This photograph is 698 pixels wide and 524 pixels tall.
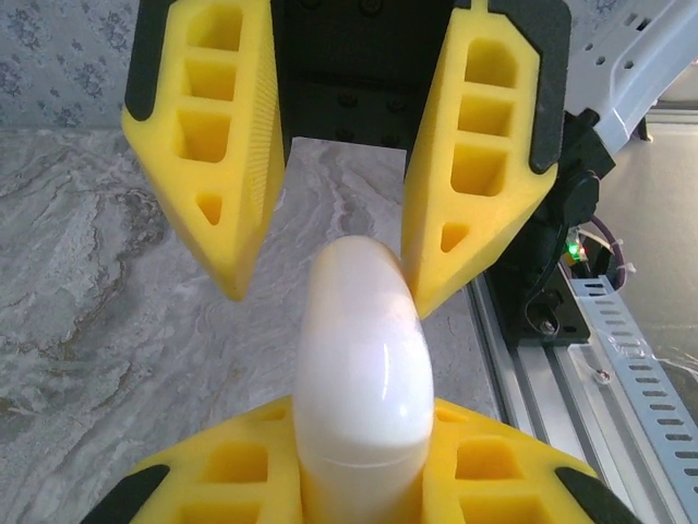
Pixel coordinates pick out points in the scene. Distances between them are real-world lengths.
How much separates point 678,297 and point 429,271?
0.42m

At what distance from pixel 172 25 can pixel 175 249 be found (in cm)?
34.5

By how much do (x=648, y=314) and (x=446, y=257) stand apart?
0.39 m

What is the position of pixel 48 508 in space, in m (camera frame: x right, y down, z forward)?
(-0.177, 0.146, 0.251)

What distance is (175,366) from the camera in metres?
0.32

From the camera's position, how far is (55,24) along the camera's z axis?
0.52 metres

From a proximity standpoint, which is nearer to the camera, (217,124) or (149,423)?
(217,124)

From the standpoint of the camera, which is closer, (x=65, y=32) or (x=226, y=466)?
(x=226, y=466)

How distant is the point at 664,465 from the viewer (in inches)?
10.96

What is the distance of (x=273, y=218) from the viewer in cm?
44.2

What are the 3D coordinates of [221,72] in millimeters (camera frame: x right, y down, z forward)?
(-27, -40, 91)

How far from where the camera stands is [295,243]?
1.372 ft

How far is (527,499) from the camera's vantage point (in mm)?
55

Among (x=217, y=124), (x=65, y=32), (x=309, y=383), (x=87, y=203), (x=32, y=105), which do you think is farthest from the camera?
(x=32, y=105)

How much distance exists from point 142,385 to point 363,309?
0.30 meters

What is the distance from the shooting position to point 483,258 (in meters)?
0.08

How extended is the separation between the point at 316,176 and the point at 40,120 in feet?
1.43

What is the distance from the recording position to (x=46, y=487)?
259mm

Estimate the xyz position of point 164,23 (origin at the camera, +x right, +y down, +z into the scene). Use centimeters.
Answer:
(-3.9, -5.1, 9.0)

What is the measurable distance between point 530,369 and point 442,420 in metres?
0.28

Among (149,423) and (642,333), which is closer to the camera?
(149,423)

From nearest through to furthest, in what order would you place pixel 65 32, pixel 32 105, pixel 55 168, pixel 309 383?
pixel 309 383 < pixel 55 168 < pixel 65 32 < pixel 32 105

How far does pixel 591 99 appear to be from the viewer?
0.26 metres
